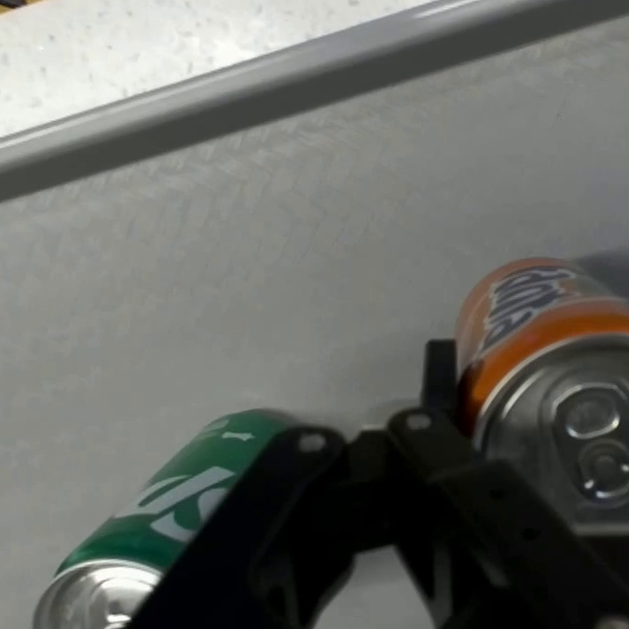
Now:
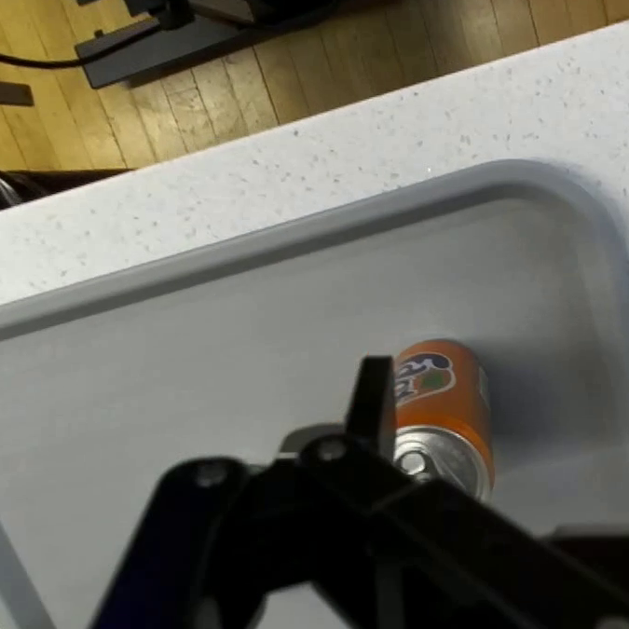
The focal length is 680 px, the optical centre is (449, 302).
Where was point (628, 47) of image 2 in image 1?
out of view
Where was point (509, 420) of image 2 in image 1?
out of view
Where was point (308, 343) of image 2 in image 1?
[348, 233]
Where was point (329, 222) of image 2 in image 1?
[385, 35]
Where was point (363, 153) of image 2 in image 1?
out of view
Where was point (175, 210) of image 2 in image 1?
[166, 34]
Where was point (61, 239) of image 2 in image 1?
[9, 78]
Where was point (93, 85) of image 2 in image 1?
hidden
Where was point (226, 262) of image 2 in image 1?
[235, 100]
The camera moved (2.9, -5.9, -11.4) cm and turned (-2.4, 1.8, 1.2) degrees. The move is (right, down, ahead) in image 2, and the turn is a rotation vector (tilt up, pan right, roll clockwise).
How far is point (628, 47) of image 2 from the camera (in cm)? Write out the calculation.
Same point in image 1: out of view, so can't triangulate
Depth ≈ 33.0 cm
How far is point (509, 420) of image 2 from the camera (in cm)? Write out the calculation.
Same point in image 1: out of view, so can't triangulate
Depth ≈ 38.3 cm
